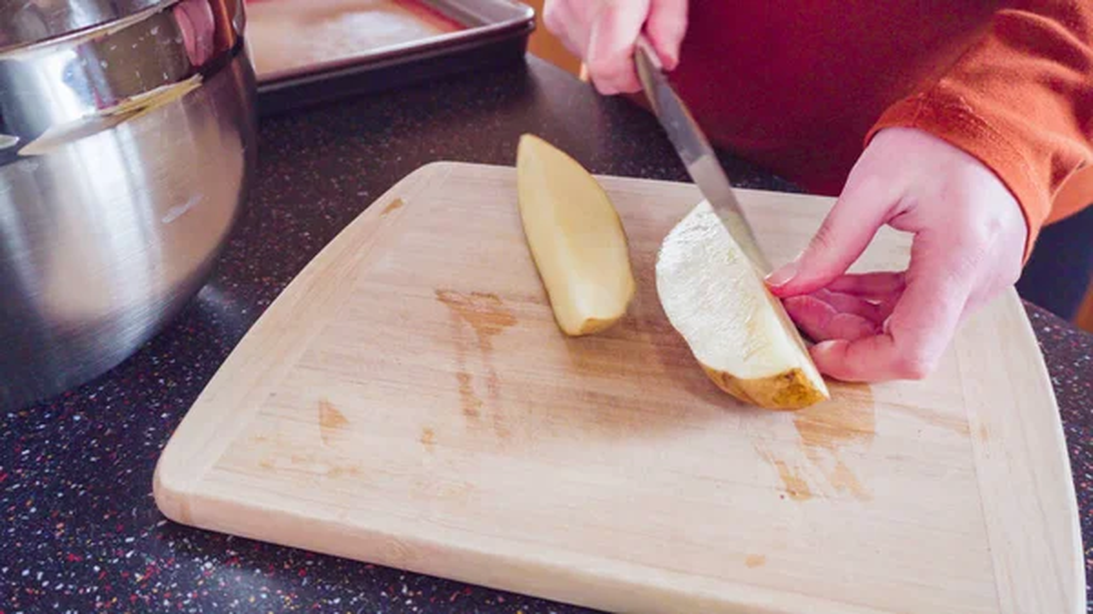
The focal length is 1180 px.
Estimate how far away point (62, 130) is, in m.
0.39
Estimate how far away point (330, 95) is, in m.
0.73
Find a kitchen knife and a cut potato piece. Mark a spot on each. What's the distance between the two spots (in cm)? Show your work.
Kitchen knife: pixel (696, 152), depth: about 53.1 cm
Cut potato piece: pixel (733, 317), depth: about 50.6 cm
Gap in the image plane: about 7.5 cm
Depth gap = 53.1 - 50.6 = 2.5 cm
Straight-line distance = sqrt(gap in the image plane^2 + depth gap^2) = sqrt(7.5^2 + 2.5^2) = 7.9 cm
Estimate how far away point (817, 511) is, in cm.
44.2
